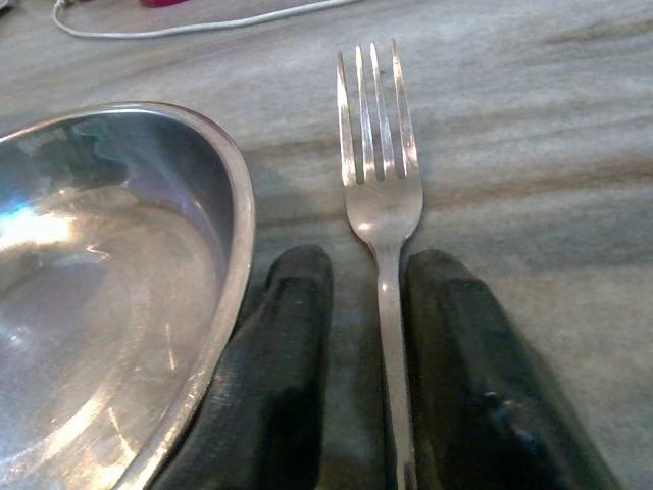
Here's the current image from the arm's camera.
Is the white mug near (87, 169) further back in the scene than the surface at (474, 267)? No white mug in view, so I can't say.
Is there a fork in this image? Yes.
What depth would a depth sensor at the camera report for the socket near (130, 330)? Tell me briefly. I don't see any socket in this image.
